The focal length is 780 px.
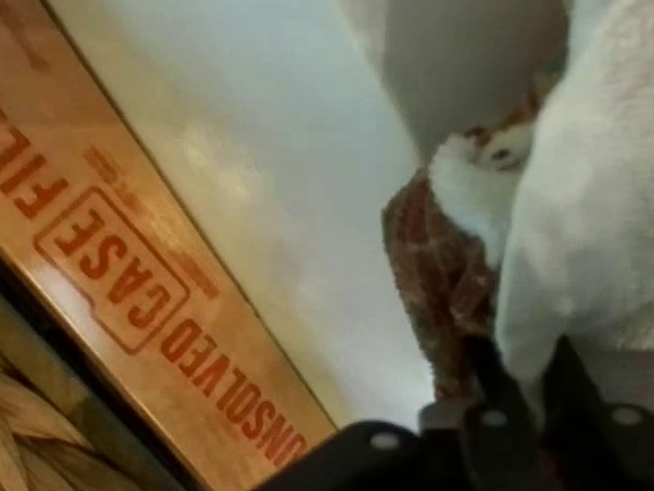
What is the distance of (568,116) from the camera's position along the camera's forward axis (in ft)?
0.415

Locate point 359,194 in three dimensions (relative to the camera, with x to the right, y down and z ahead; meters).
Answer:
(0.008, -0.012, 0.187)

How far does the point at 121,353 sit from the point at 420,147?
0.434 feet

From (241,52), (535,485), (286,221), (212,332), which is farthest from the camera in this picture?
(212,332)

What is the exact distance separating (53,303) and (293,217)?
0.078 m

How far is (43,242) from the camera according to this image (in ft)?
0.763

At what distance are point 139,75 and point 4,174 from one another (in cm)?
4.7

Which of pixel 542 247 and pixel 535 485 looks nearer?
pixel 535 485

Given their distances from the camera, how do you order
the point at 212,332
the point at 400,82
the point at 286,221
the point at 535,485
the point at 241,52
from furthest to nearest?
1. the point at 212,332
2. the point at 286,221
3. the point at 241,52
4. the point at 400,82
5. the point at 535,485

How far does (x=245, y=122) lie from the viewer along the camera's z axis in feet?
0.653

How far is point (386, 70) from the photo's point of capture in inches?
6.11

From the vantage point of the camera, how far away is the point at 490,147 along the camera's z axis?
13.9 centimetres

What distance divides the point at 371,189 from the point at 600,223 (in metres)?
0.063

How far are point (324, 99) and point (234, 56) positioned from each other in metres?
0.027

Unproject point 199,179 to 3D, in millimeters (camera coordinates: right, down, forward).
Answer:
(-38, -20, 239)

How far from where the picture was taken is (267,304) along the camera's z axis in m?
0.268

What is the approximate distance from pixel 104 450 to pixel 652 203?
18.2 cm

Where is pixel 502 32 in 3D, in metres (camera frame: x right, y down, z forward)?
(0.032, -0.038, 0.141)

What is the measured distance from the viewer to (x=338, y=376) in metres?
0.272

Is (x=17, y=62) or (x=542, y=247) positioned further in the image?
(x=17, y=62)

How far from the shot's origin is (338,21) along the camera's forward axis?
152mm

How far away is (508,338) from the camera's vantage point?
14.2 cm

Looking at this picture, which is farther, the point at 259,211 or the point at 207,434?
the point at 207,434
